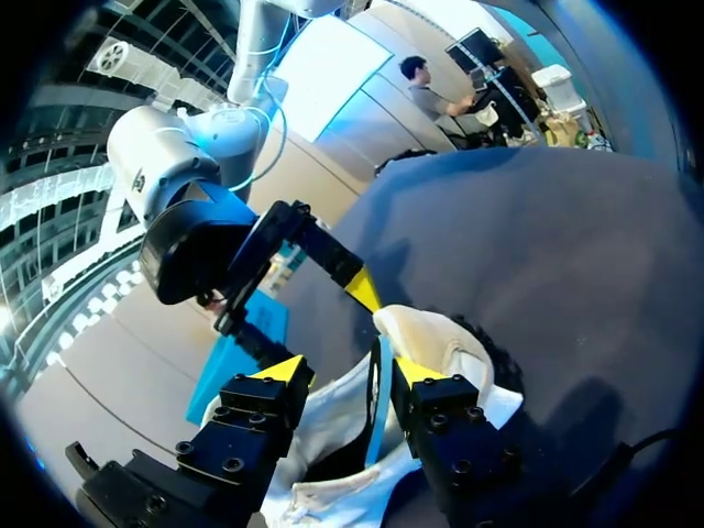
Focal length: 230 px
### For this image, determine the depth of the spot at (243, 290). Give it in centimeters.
17.8 centimeters

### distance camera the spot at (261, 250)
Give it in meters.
0.162 meters

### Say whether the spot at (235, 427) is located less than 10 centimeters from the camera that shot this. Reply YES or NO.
YES

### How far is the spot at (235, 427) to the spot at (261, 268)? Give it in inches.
5.2 inches

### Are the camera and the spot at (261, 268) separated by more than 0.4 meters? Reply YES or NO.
NO

